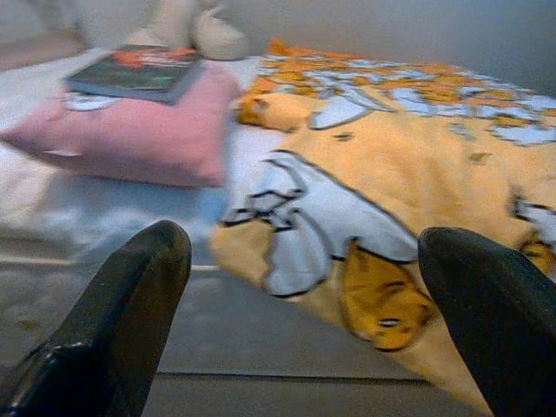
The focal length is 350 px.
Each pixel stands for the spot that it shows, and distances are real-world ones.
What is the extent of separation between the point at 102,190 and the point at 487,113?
75.1 centimetres

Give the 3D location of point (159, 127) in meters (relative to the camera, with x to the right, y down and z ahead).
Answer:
(-0.149, -0.098, 0.439)

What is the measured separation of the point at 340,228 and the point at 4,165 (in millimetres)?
490

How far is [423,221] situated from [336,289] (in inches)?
5.47

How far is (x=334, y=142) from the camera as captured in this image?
527mm

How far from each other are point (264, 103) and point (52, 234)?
1.394ft

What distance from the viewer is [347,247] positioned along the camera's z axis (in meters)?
0.444

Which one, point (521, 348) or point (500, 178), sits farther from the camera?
point (500, 178)

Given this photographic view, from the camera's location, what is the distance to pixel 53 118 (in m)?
0.428

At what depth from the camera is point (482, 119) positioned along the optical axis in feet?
2.272

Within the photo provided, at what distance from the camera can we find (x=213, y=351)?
53.9cm

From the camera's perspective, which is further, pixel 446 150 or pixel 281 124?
pixel 281 124

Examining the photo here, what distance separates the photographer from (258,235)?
0.449 metres

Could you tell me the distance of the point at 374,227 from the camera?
43.8 cm

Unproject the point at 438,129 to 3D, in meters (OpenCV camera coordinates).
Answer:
(0.242, -0.115, 0.524)

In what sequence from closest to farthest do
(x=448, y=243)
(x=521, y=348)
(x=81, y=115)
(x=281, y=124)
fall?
(x=521, y=348) < (x=448, y=243) < (x=81, y=115) < (x=281, y=124)

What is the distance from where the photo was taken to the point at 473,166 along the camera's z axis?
445mm

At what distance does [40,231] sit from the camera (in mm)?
464

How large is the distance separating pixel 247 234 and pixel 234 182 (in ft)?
0.329

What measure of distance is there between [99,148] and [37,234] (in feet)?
0.509

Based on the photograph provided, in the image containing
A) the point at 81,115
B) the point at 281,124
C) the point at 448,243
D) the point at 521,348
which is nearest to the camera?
the point at 521,348

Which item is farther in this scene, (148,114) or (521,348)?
(148,114)

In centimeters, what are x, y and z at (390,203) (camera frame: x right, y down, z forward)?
(14.6, -0.2, 45.1)
